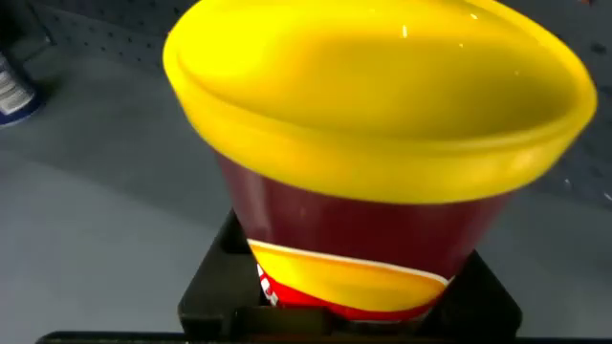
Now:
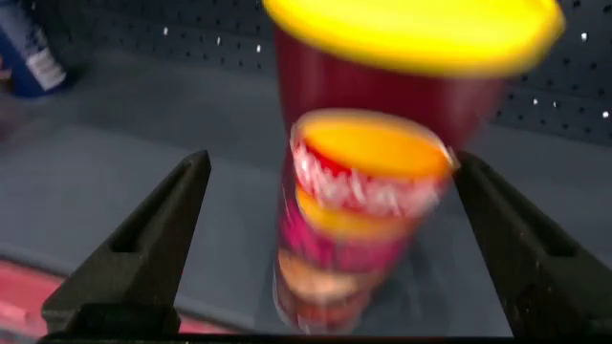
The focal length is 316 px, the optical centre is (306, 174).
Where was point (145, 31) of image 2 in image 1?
[128, 39]
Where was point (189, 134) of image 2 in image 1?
[161, 179]
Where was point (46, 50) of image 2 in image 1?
[3, 74]
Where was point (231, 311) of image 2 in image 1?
out of view
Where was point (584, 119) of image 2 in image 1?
out of view
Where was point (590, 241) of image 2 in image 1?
out of view
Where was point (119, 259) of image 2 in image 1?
on the gripper
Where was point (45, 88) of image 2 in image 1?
[6, 115]
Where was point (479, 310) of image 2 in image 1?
out of view
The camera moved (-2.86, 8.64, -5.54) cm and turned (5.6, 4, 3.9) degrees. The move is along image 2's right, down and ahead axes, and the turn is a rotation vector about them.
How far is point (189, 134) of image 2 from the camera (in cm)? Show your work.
Same point in image 1: (161, 179)
Lens distortion: small
With the camera's turn undone = (161, 179) rotated by (-5.6, -4, -3.9) degrees = (134, 222)
Disparity in y = 222 - 134 = 88 px
Pixels from centre = 222 - 174 = 48 px
Depth = (focal length * move down - pixels from centre * move ahead) / disparity = (316 * 8.64 - 48 * (-5.54)) / 88 = (2730.24 - (-265.92)) / 88 = 2996.16 / 88 = 34.0 cm
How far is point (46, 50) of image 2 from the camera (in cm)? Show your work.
Same point in image 1: (3, 74)
Lens distortion: small
With the camera's turn undone = (3, 74) rotated by (-5.6, -4, -3.9) degrees = (-40, 123)
Disparity in x = -40 - 46 = -86 px
Pixels from centre = -40 - 306 = -346 px
Depth = (focal length * move right - pixels from centre * move ahead) / disparity = (316 * (-2.86) - (-346) * (-5.54)) / (-86) = (-903.76 - 1916.84) / (-86) = -2820.6 / (-86) = 32.8 cm
